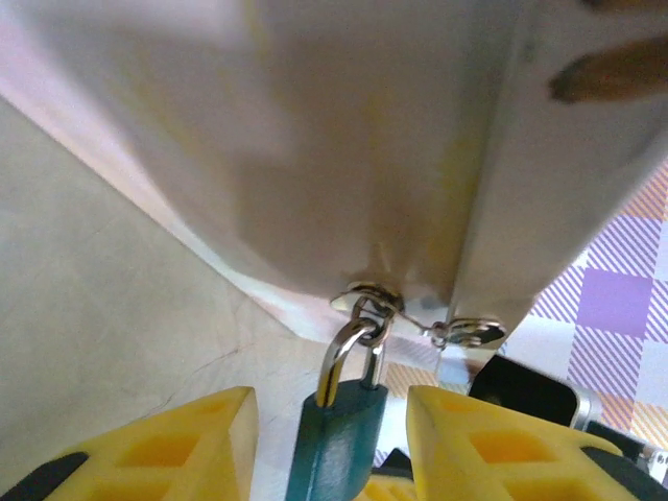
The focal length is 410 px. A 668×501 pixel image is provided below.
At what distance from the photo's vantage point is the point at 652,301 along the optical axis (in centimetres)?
58.7

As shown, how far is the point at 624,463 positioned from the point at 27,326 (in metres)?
0.101

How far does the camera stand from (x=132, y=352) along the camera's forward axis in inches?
4.00

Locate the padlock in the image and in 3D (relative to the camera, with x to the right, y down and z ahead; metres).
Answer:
[339, 433], at (0.003, 0.039, 0.088)

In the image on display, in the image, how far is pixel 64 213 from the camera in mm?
77

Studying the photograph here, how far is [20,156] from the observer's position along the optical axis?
68 mm

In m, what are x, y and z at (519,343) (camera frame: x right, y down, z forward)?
(0.295, 0.142, 0.628)

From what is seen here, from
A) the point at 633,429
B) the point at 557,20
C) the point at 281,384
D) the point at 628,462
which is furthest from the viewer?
the point at 633,429

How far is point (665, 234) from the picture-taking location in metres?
0.594

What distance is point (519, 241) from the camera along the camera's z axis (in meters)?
0.067

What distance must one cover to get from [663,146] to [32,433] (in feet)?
0.364

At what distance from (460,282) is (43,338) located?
84 mm

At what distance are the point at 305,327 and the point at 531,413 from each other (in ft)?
0.319

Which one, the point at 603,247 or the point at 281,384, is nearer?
the point at 281,384

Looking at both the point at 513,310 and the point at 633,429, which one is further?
the point at 633,429

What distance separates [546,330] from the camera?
62.0cm

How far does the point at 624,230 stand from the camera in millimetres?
610

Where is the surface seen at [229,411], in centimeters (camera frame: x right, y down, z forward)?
(-1.8, 3.0, 7.6)
